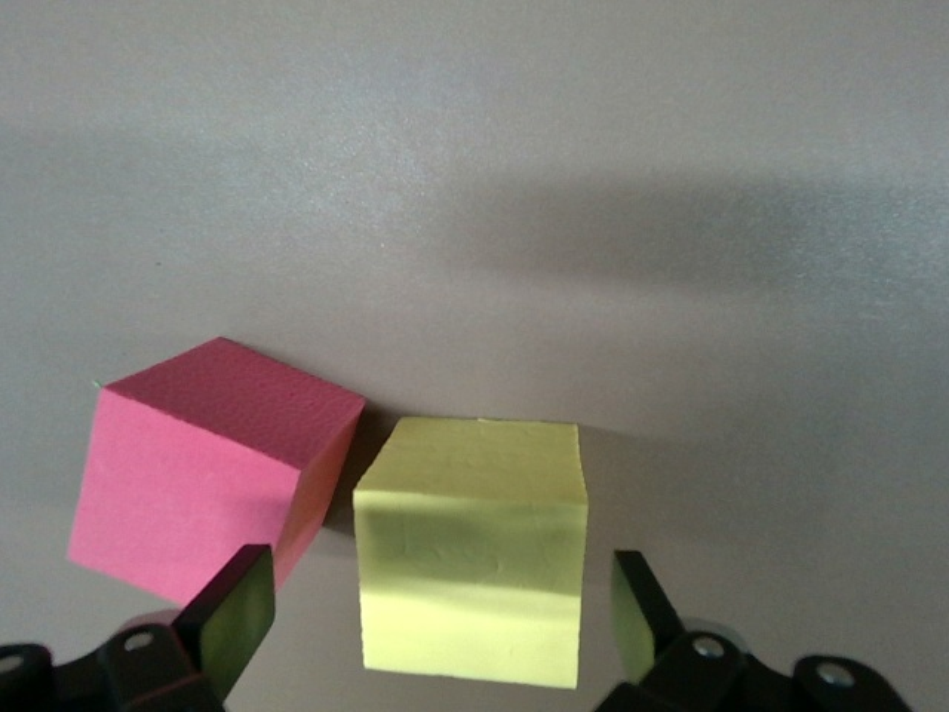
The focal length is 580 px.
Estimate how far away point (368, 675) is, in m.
0.246
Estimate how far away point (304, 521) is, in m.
0.189
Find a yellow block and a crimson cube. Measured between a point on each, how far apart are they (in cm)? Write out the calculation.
Yellow block: at (472, 551), depth ≈ 15.7 cm
Crimson cube: at (208, 462), depth ≈ 15.8 cm
Difference in the image plane ≈ 7.7 cm
Depth difference = 15.8 - 15.7 = 0.1 cm
Total distance = sqrt(difference in the image plane^2 + depth difference^2) = sqrt(7.7^2 + 0.1^2) = 7.7 cm
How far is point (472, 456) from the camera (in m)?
0.179
